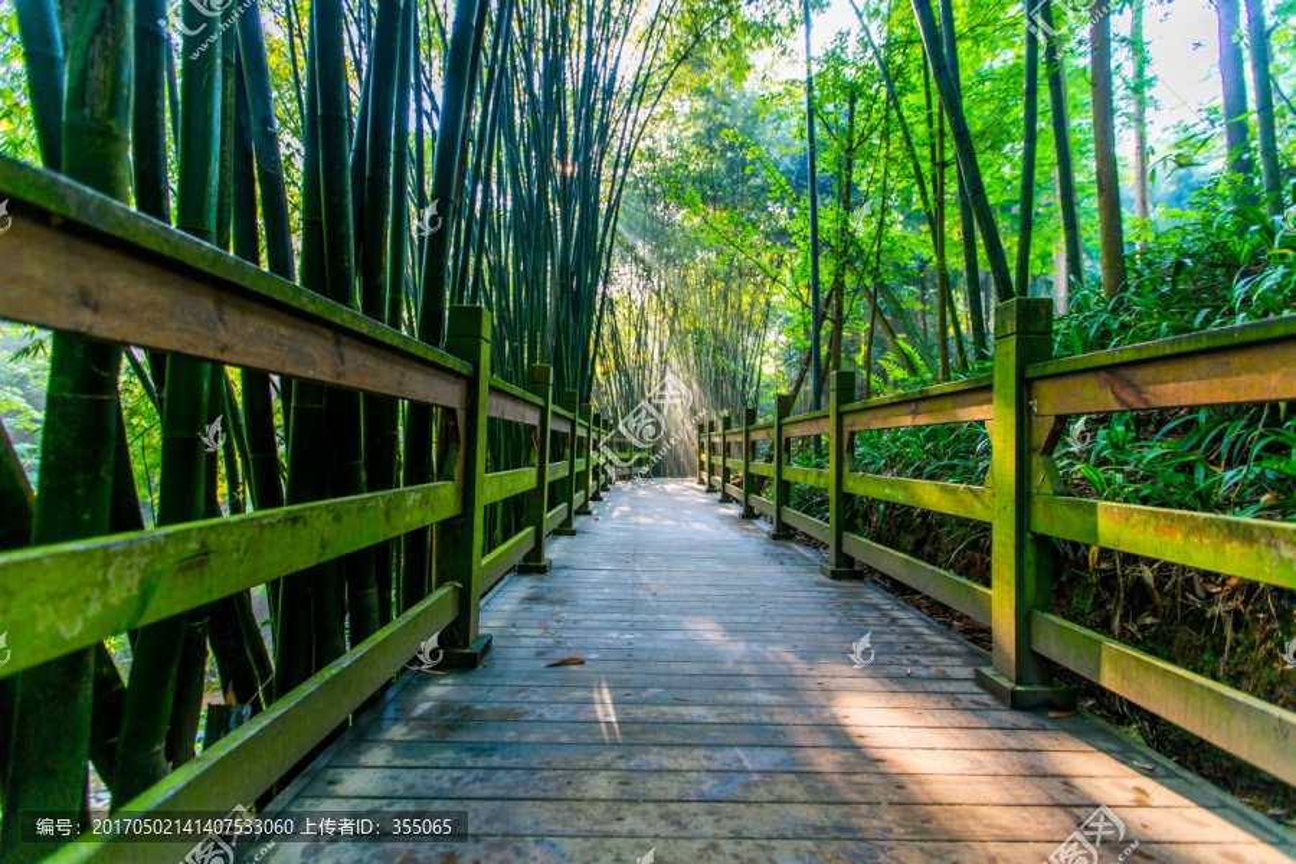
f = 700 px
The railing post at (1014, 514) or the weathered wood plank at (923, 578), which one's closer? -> The railing post is closer.
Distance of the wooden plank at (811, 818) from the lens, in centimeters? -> It's 143.3 cm away.
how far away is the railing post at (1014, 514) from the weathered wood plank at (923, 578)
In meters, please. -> ~0.597 m
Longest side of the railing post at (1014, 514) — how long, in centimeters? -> 111.8 cm, roughly.
